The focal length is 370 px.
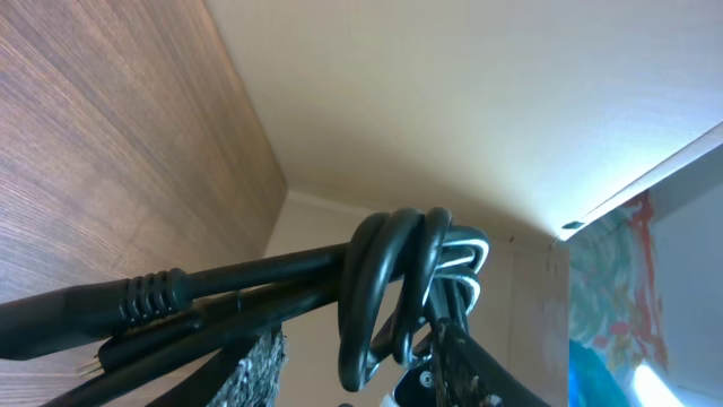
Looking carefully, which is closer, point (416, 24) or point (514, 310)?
point (416, 24)

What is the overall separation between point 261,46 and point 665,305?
2921mm

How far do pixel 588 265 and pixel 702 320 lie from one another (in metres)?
0.698

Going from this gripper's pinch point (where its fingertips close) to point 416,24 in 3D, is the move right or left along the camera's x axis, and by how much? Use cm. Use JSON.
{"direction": "right", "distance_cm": 7.2}

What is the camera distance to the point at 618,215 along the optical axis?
110.89 inches

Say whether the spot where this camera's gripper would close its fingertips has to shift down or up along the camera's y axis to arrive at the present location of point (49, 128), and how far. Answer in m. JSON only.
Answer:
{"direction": "up", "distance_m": 0.108}

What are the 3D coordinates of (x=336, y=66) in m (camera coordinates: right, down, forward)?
(-0.041, -0.219, 0.579)

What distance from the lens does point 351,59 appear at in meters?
0.559

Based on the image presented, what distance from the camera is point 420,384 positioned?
0.199 metres

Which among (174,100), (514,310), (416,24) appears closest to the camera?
(416,24)

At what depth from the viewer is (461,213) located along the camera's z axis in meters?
0.927

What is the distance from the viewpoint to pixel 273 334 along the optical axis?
8.6cm

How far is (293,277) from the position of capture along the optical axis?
0.301 feet

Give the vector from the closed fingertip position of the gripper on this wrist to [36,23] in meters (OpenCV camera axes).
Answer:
(-0.287, -0.194, 0.226)

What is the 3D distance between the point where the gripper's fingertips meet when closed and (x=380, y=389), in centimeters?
84.7

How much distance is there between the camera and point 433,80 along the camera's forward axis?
0.560 metres

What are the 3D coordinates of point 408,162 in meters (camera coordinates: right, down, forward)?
(0.098, -0.089, 0.776)

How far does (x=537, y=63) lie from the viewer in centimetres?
48.7

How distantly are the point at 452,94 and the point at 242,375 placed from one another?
1.877 ft

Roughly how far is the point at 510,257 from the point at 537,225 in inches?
4.88

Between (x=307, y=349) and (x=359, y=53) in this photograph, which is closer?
(x=359, y=53)

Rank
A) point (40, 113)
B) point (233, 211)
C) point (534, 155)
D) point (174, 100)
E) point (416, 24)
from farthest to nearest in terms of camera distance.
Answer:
point (233, 211) → point (534, 155) → point (174, 100) → point (416, 24) → point (40, 113)

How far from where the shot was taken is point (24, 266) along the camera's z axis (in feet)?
1.172

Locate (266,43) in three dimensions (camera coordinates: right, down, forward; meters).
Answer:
(-0.151, -0.254, 0.574)

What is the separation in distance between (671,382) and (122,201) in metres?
2.962

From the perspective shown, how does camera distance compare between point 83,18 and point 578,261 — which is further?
point 578,261

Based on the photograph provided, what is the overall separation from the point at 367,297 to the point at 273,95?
66.3cm
